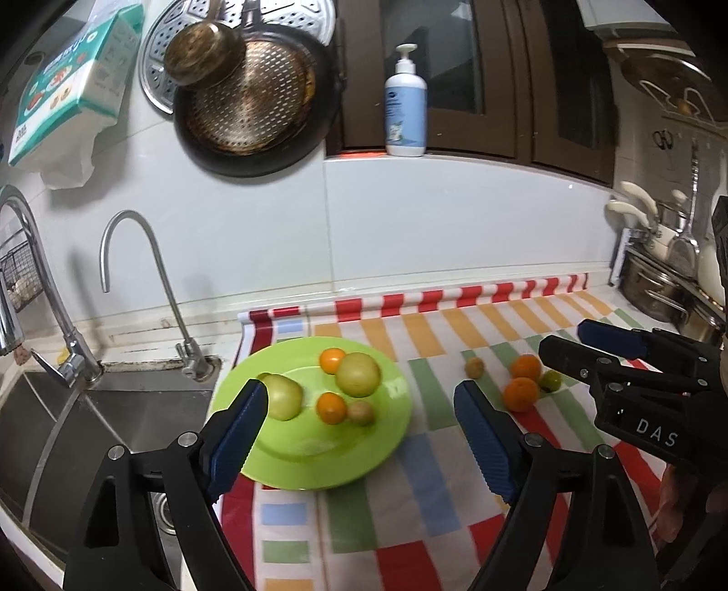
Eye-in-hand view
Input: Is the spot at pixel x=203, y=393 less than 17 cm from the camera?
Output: No
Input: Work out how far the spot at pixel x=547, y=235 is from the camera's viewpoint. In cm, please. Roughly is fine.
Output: 45 cm
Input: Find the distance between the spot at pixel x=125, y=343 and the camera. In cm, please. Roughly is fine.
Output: 40 cm
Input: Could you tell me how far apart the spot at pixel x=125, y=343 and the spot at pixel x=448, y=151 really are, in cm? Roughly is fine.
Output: 70 cm
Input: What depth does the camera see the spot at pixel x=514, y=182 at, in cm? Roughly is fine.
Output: 39 cm
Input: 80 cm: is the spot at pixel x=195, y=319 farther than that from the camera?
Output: No
